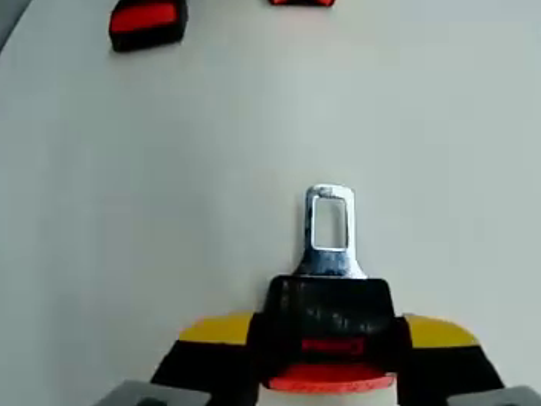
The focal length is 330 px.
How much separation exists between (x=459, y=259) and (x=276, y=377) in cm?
10.4

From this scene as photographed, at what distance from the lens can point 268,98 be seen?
0.571ft

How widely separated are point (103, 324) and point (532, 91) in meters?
0.328

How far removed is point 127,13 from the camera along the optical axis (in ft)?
0.537

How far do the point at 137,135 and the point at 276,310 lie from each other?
117mm

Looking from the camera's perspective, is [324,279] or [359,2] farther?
[359,2]

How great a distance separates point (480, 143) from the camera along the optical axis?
0.166 metres

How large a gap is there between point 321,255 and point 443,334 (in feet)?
0.211

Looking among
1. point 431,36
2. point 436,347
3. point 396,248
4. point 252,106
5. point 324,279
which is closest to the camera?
point 436,347

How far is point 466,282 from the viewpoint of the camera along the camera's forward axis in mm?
137

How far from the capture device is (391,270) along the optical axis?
140 millimetres

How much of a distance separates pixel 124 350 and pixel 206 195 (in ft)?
0.275

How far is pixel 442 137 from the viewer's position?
0.167 metres

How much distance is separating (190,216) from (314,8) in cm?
17.4

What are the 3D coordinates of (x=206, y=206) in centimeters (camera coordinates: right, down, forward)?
(-3.0, 0.2, 15.1)

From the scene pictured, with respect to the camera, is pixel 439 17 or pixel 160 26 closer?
pixel 160 26

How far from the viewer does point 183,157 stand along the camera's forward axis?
0.526ft

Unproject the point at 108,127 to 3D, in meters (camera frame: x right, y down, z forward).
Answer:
(-0.095, -0.041, 0.167)

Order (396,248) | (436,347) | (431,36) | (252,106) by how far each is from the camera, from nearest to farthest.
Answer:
(436,347), (396,248), (252,106), (431,36)

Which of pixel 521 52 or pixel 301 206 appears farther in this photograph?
pixel 521 52

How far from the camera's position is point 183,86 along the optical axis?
0.581 ft

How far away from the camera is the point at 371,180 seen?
157 millimetres

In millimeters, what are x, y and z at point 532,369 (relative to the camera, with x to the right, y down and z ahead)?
(137, 98, 116)
